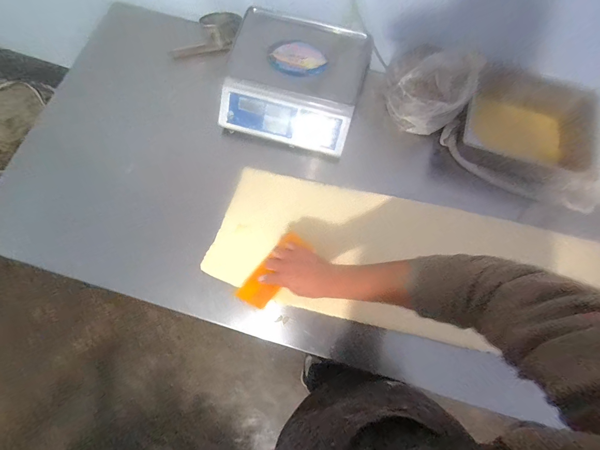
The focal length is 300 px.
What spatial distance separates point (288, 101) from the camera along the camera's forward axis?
0.749 meters

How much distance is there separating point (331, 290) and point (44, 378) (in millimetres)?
1630

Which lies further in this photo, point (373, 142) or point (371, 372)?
point (373, 142)

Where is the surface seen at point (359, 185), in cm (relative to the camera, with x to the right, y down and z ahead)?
(18.9, -12.6, 94.7)

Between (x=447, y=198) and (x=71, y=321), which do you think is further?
(x=71, y=321)

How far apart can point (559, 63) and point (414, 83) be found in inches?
12.62

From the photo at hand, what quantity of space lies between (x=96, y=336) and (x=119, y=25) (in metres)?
1.339

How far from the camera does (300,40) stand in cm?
78.5

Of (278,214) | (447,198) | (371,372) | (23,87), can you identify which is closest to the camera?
(371,372)

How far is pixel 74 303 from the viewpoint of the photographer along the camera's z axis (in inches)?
57.16

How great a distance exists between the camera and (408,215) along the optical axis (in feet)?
2.482

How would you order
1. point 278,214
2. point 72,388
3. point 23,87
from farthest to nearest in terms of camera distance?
point 23,87, point 72,388, point 278,214

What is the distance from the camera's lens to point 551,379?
29.0 centimetres

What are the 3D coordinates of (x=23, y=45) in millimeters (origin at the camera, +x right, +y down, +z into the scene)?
(-1525, -989, 1635)

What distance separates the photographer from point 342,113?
2.438 ft

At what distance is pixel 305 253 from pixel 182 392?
1.251 metres

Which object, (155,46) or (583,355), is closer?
(583,355)

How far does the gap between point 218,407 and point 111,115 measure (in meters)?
1.296

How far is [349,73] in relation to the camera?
2.641ft

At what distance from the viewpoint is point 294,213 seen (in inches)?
30.05

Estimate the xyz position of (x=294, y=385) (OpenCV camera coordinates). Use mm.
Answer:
(-25, 744, 1381)

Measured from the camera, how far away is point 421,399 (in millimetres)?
513

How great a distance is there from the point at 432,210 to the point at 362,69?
41.8 centimetres
